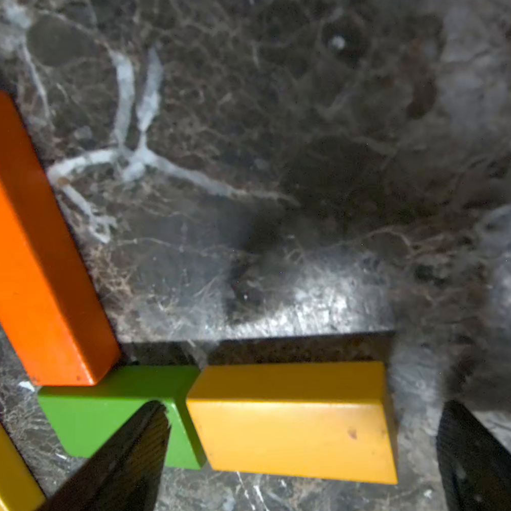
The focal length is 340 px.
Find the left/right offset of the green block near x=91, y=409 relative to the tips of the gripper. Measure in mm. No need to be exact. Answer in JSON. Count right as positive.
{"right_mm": -72}
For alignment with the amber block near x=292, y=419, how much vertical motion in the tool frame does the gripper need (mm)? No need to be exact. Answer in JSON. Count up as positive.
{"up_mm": -2}
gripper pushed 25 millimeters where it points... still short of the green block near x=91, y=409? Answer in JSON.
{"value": false}
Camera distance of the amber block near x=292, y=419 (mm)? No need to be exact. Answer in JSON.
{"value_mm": 96}
